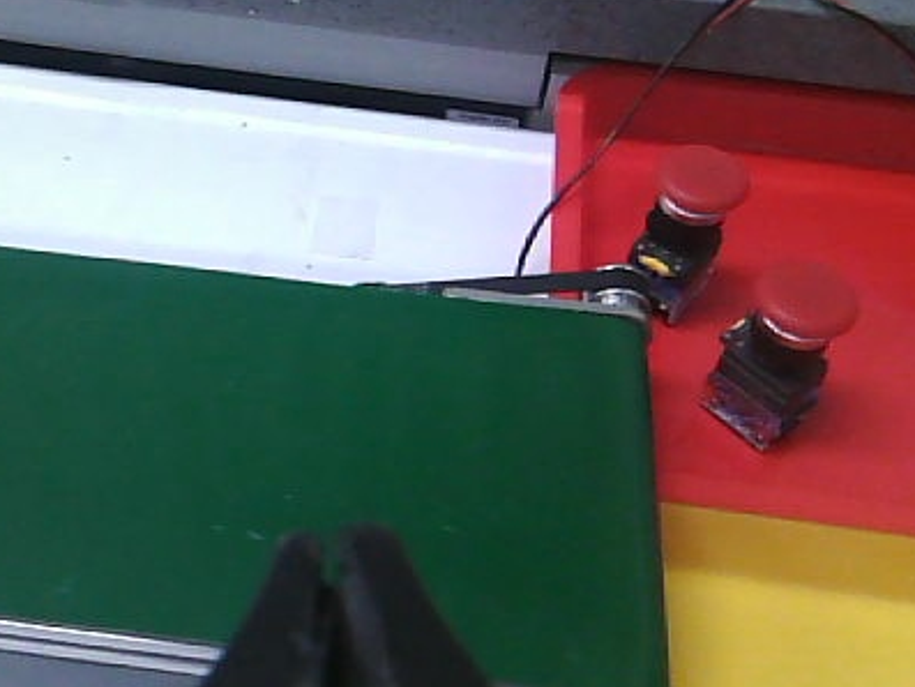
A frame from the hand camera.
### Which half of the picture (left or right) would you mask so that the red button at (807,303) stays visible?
left

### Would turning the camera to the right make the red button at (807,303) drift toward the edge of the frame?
no

